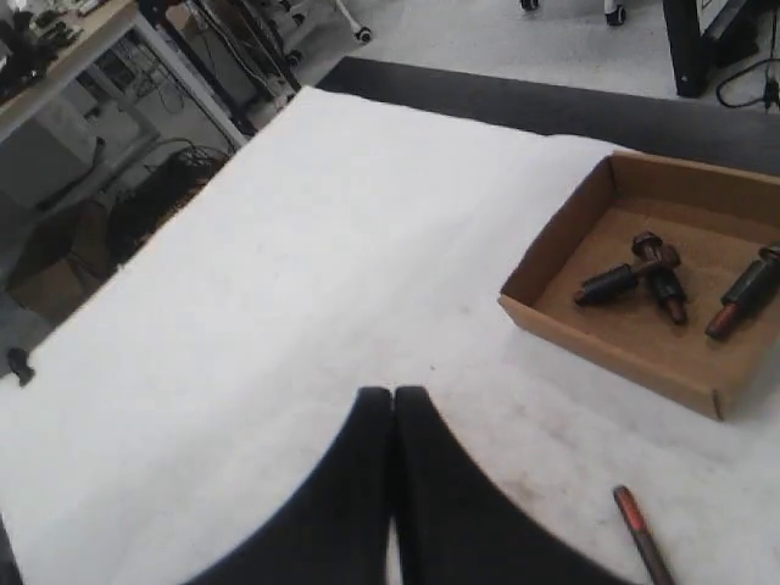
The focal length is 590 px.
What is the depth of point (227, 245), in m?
0.690
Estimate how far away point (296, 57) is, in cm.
266.2
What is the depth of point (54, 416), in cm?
63.6
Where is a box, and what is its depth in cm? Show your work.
Pixel: (713, 212)
Endpoints: (612, 369), (710, 166)
Size in the image = sqrt((710 - 612)^2 + (369 - 166)^2) = 225 px
Physical size: about 16.0 cm
Depth = focal length * physical size / size in the image = 590 * 16.0 / 225 = 42.0 cm
